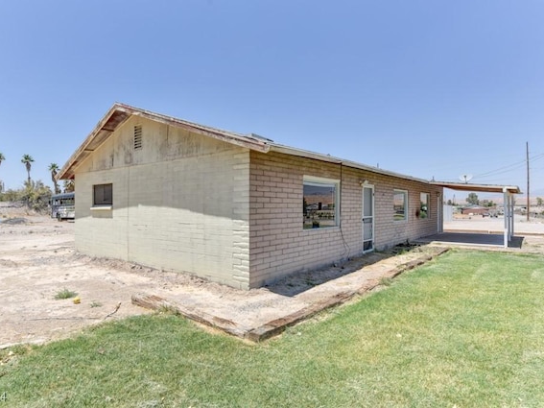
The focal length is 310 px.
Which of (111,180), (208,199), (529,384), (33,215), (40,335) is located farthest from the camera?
(33,215)

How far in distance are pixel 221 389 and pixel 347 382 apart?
117cm

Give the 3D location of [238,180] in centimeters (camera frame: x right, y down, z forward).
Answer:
(-68, -48, 616)

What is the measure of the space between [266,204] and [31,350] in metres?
4.30

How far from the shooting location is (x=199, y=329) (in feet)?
13.4

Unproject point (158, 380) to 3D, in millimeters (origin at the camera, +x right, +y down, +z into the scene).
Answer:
(-1069, 1662, 2860)

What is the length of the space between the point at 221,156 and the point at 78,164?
6.80 meters

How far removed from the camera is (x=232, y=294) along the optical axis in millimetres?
5891

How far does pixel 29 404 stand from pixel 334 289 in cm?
502

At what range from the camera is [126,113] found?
26.7 feet

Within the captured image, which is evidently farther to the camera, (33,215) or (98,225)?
(33,215)

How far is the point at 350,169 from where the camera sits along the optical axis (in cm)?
944

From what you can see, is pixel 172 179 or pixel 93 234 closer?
pixel 172 179

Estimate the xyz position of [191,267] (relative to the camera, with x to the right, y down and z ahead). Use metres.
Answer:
(-1.87, 1.46, 7.06)

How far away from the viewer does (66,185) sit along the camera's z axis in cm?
4137

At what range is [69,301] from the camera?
17.6ft

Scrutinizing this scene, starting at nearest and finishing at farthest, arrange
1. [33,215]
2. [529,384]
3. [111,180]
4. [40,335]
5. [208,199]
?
1. [529,384]
2. [40,335]
3. [208,199]
4. [111,180]
5. [33,215]

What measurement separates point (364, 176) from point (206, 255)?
5993 mm

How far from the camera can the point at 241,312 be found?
4.89 m

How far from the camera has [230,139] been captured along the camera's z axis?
5.82 meters

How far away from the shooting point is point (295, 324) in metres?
4.30

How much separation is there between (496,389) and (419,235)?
1326 cm
